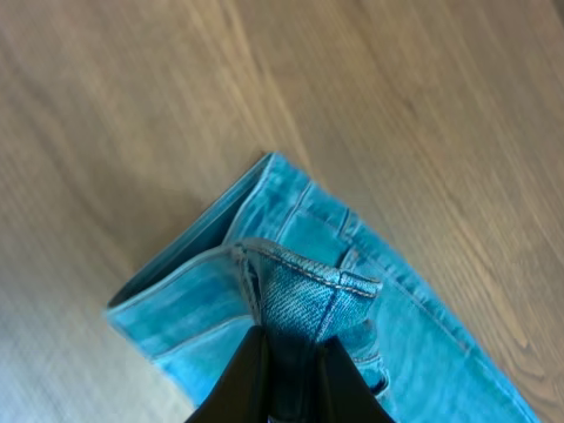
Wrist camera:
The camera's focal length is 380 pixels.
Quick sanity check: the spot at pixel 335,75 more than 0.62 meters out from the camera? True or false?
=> false
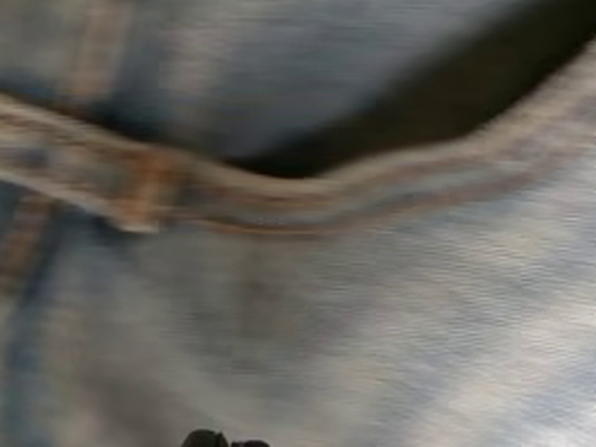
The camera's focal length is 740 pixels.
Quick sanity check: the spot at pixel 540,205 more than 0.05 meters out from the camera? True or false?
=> true
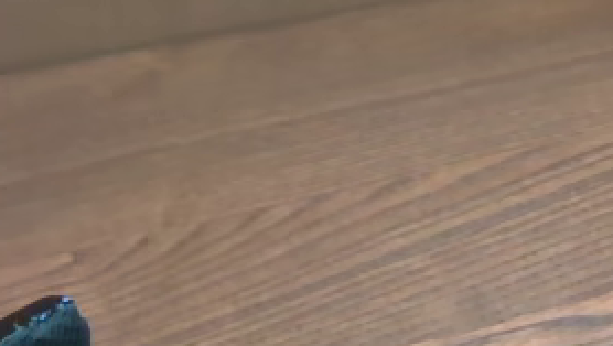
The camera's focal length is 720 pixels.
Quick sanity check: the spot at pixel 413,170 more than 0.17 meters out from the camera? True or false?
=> true
